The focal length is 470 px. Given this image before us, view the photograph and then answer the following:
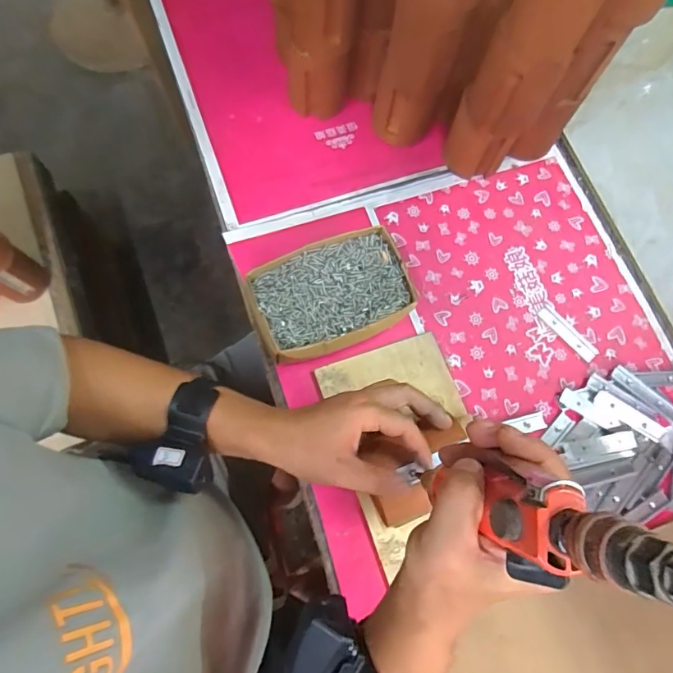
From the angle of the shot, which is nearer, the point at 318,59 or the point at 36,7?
the point at 318,59

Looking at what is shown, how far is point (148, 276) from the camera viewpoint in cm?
126.9

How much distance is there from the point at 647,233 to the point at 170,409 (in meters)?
0.595

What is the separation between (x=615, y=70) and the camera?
2.155 ft

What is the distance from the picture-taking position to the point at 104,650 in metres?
0.250

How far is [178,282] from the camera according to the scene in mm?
1280

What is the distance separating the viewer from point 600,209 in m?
0.612

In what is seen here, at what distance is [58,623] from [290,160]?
536 millimetres

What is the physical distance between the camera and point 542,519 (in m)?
0.213

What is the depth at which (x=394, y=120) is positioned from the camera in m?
0.589

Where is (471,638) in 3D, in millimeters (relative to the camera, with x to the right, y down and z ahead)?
(130, 292, 454)

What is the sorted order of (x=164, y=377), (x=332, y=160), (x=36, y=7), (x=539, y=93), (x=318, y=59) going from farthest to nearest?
(x=36, y=7) > (x=332, y=160) > (x=318, y=59) > (x=539, y=93) > (x=164, y=377)

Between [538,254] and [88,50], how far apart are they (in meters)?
1.579

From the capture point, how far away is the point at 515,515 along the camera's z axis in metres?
0.227

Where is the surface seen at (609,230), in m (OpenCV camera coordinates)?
(0.349, -0.136, 0.602)

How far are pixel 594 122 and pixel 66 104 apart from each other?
139.3 cm

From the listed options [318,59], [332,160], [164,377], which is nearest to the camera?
[164,377]

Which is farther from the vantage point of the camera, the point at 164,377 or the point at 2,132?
the point at 2,132

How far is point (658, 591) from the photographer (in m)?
0.155

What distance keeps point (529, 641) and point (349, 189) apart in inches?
20.94

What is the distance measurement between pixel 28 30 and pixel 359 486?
183.9 cm

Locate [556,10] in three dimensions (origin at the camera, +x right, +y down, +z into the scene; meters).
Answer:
(0.181, -0.268, 0.387)

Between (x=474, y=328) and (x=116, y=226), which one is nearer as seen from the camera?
(x=474, y=328)
